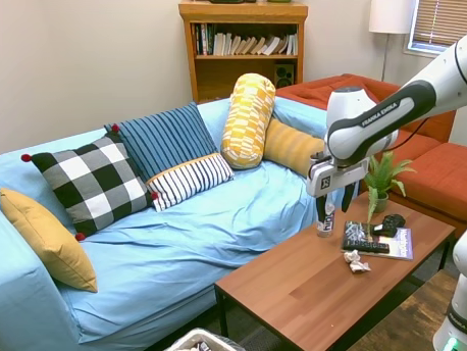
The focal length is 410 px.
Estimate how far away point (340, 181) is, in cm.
104.9
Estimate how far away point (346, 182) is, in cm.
106.8
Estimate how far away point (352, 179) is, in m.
1.08
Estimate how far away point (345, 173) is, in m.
1.05
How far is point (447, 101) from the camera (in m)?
0.72
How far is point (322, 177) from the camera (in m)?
1.00
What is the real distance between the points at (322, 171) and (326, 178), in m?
0.03
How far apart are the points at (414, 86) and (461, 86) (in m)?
0.08
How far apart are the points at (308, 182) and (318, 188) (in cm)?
2.9
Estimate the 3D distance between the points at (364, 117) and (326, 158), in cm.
21.2
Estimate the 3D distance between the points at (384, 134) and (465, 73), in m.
0.17
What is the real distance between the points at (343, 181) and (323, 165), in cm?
8.5
